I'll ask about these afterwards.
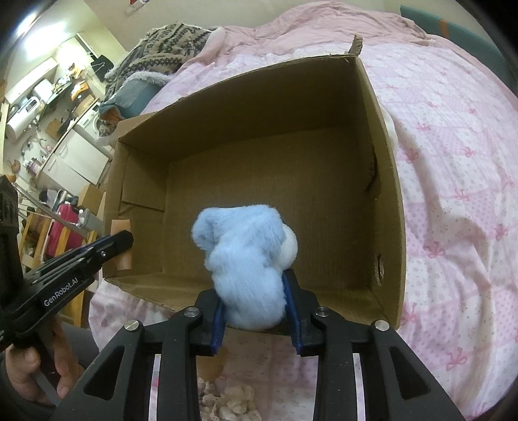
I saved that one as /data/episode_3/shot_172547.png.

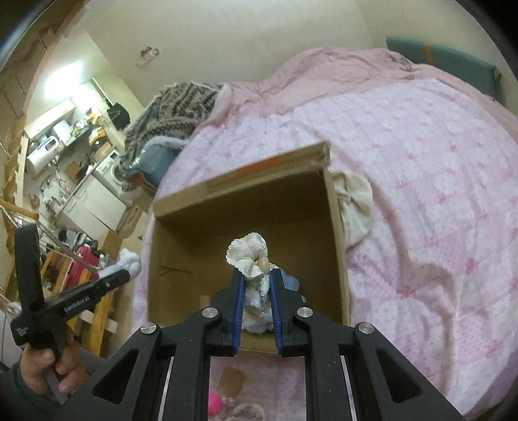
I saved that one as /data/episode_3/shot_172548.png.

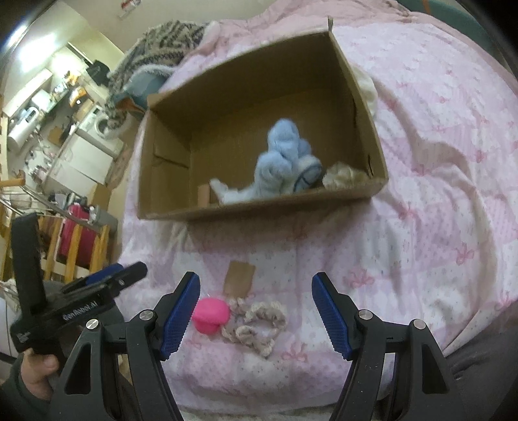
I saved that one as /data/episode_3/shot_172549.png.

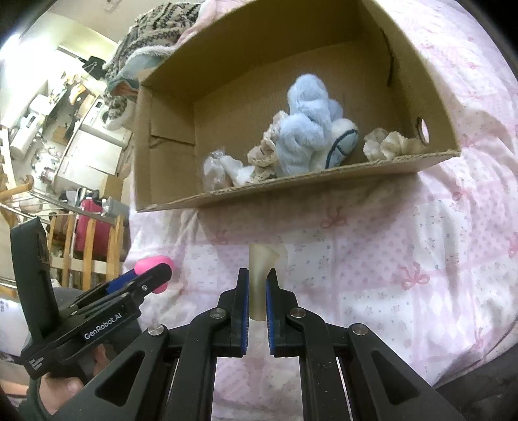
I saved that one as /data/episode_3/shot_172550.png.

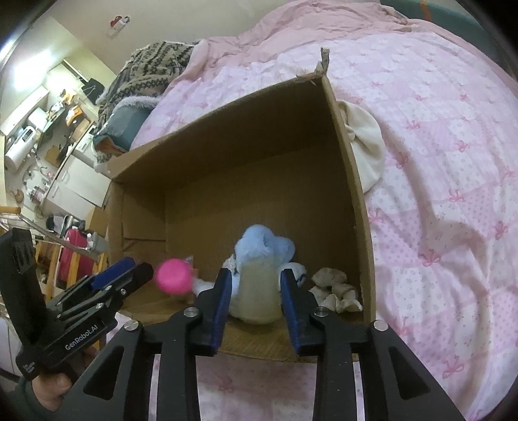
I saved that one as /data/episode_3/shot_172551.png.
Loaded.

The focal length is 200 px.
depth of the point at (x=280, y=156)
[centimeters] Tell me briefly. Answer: Maybe 22.2 cm.
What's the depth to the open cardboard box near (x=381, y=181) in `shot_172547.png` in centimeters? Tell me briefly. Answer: About 10.8 cm from the camera.
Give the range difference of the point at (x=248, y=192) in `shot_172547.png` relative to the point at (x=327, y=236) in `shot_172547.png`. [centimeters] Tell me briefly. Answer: Looks like 4.2 cm.
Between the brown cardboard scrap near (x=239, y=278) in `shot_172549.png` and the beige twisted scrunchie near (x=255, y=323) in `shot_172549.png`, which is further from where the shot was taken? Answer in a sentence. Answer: The brown cardboard scrap lies farther out.
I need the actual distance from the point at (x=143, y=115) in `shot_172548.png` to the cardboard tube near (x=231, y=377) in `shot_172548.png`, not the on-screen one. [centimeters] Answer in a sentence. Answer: The distance is about 119.0 cm.
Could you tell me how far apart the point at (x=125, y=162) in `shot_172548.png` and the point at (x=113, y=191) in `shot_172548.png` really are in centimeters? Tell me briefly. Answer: Around 195.5 cm.
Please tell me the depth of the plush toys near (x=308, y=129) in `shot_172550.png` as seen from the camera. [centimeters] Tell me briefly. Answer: Close to 12.7 cm.
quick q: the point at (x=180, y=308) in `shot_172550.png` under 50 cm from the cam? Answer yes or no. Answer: yes
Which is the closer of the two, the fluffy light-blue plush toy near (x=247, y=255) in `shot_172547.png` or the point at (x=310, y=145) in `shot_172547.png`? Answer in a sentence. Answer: The fluffy light-blue plush toy near (x=247, y=255) in `shot_172547.png` sits closer.
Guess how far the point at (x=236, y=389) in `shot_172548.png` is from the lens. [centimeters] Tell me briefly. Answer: Close to 21.3 cm.
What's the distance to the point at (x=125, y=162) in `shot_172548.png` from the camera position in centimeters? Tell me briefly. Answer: Estimated at 88.8 cm.
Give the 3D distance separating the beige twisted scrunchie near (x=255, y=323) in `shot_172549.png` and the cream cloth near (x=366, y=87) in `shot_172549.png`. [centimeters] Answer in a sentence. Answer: That's roughly 37.3 cm.
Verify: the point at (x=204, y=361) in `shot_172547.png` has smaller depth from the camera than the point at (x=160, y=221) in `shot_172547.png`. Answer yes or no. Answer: yes
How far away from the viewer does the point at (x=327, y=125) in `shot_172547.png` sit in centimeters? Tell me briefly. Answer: 19.1 cm from the camera.
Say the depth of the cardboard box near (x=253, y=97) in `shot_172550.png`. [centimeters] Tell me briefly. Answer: Maybe 21.9 cm.
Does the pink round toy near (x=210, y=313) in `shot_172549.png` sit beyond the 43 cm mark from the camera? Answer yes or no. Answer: no
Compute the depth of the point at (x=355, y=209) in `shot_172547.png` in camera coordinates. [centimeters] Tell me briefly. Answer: Estimated at 17.9 cm.
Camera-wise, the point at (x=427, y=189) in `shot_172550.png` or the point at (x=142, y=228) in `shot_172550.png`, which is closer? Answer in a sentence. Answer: The point at (x=427, y=189) in `shot_172550.png` sits closer.
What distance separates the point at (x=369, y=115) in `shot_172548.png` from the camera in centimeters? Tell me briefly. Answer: 46.6 cm.
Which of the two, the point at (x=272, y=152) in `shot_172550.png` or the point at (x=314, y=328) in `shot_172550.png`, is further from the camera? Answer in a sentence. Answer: That's the point at (x=272, y=152) in `shot_172550.png`.
